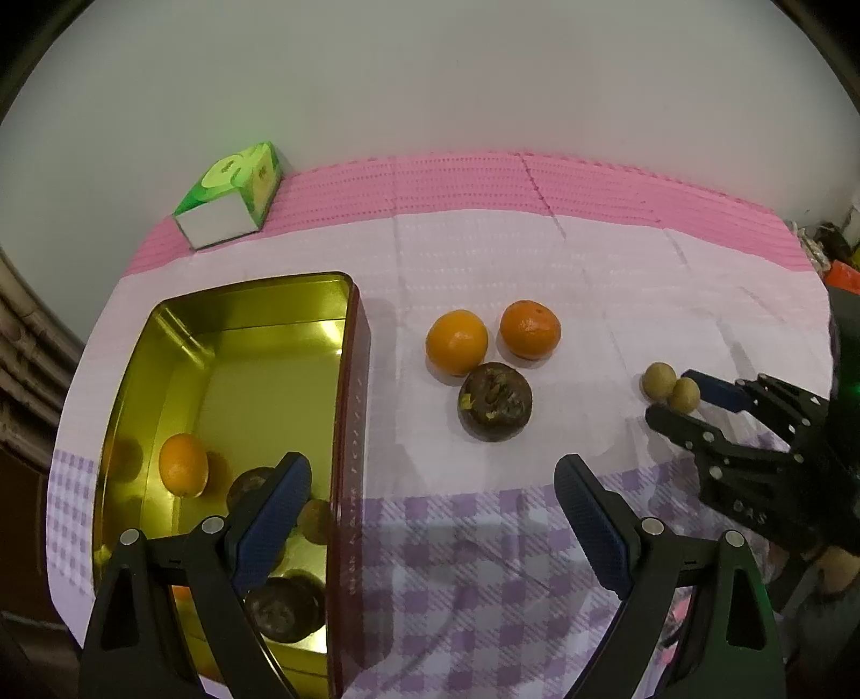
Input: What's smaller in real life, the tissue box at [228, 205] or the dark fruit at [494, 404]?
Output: The dark fruit
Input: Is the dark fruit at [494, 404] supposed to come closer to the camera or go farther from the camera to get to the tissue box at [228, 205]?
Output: Farther
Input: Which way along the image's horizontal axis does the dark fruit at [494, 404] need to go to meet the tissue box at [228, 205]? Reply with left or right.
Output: Left
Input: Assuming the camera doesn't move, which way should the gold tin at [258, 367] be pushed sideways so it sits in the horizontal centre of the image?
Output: Right
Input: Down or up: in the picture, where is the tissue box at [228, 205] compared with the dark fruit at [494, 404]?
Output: Up
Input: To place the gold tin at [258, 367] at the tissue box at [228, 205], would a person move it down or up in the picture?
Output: Up
